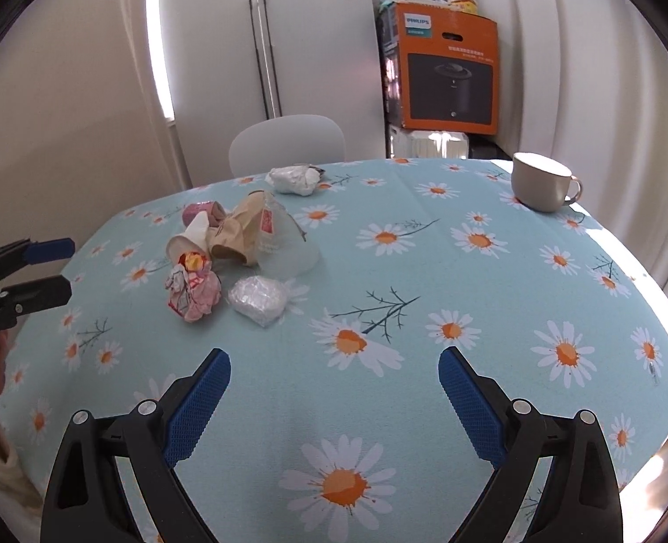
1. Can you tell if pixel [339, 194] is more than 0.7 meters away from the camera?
no
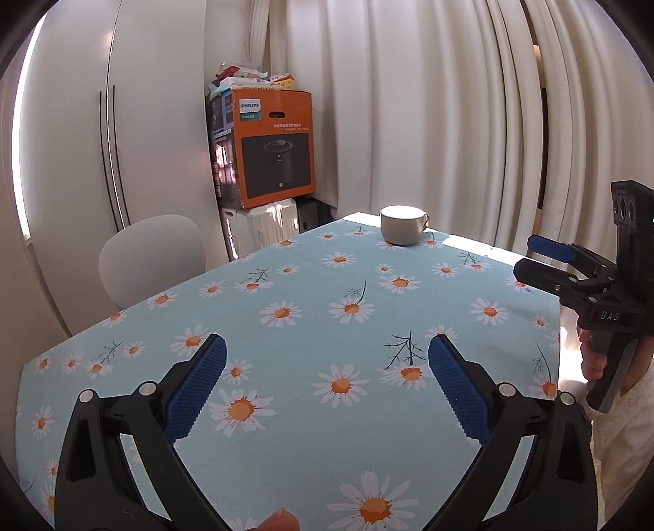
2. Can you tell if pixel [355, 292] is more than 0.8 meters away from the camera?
no
